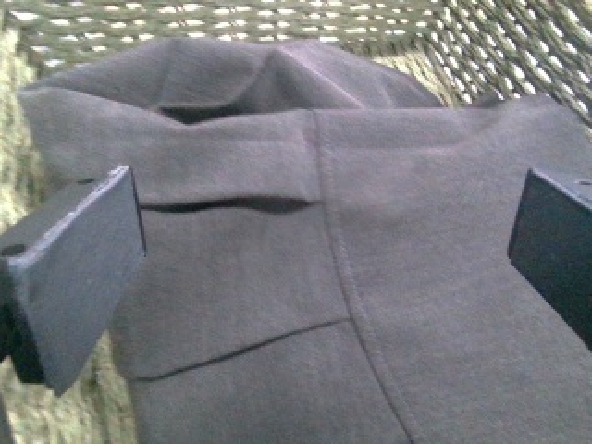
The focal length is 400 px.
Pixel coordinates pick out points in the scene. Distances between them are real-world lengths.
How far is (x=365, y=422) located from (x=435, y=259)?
0.070 metres

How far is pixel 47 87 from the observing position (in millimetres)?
159

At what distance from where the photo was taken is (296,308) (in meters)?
0.158

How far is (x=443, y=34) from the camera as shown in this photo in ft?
0.890

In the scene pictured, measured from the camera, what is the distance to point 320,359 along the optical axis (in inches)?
6.16

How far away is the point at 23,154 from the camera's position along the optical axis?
0.173 metres

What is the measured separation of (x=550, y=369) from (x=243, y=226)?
13.0 cm

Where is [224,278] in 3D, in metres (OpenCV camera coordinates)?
(-0.026, 0.021, 0.149)

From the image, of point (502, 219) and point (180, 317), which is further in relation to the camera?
point (502, 219)

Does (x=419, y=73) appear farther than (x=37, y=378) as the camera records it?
Yes

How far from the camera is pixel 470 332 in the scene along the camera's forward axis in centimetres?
15.9

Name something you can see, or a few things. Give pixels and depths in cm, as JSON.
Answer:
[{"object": "garment", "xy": [354, 306], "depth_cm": 16.1}]

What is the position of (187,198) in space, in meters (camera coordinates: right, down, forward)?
(-0.041, -0.009, 0.154)

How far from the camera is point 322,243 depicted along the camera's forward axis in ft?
0.536

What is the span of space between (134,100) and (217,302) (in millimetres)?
91

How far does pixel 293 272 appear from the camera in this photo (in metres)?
0.159

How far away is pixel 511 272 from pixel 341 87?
0.118 m

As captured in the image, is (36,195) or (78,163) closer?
(78,163)
